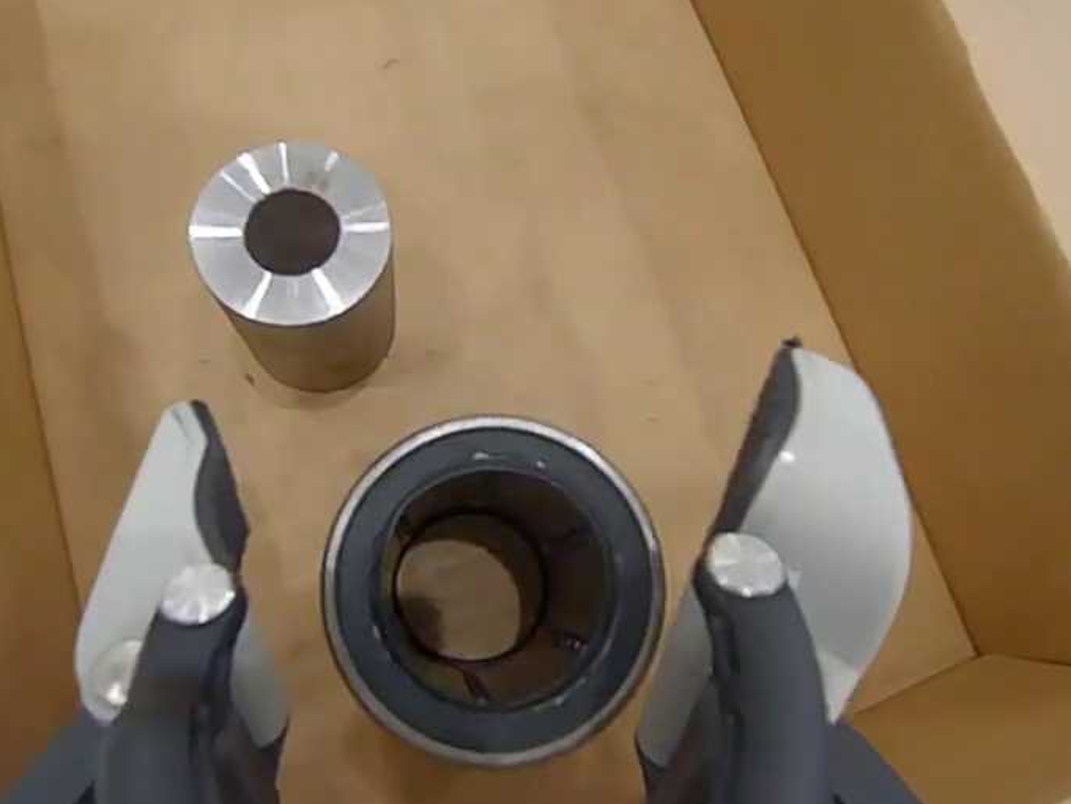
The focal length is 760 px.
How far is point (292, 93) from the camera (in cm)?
20.1
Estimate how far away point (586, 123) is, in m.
0.207
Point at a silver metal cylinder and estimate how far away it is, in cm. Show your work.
Pixel: (304, 319)
Edges: (229, 316), (386, 208)
Span in pixels = √((386 − 229)² + (316 − 208)²) = 191 px
Real span ≈ 3.5 cm
Depth = focal length × real span / span in pixels = 760 × 3.5 / 191 = 13.9 cm
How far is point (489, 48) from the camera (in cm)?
21.0
